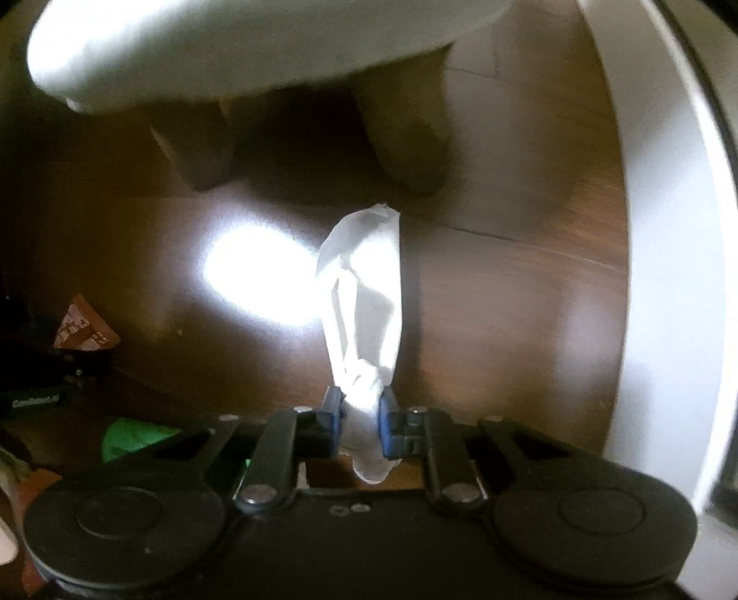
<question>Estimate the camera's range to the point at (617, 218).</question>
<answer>about 19.1 cm</answer>
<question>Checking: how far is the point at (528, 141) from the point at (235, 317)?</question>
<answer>about 23.5 cm</answer>
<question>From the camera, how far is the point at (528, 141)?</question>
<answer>about 19.8 cm</answer>
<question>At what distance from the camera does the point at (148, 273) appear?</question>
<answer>about 22.4 cm</answer>
